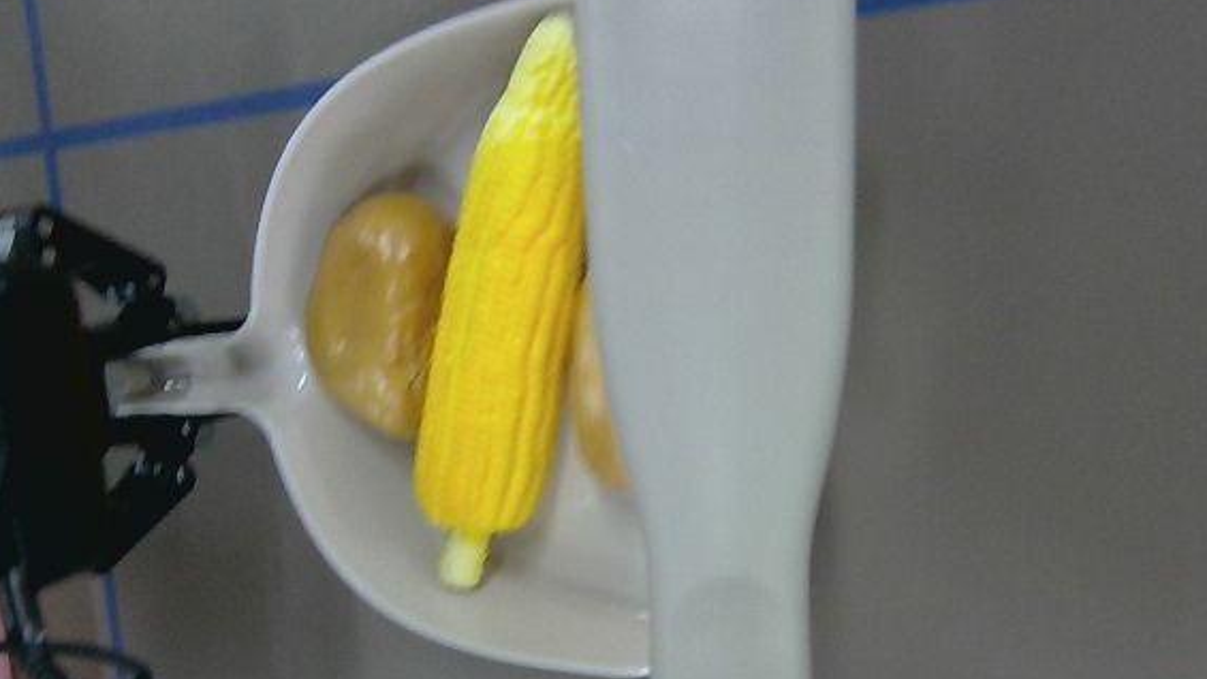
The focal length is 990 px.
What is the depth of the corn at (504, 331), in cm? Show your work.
Actual size ≈ 21.3 cm
Edge pixels: (463, 588), (556, 15)
Size in the image = √((556 − 463)² + (588 − 15)²) = 580 px
Depth = focal length × actual size ÷ size in the image = 990 × 21.3 ÷ 580 = 36.4 cm
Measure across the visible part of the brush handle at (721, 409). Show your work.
Actual size ≈ 2.6 cm
Edge pixels: (614, 409), (836, 409)
Size in the image = 836 − 614 = 222 px
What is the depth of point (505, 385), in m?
0.344
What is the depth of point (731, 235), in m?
0.106
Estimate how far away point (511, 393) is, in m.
0.345
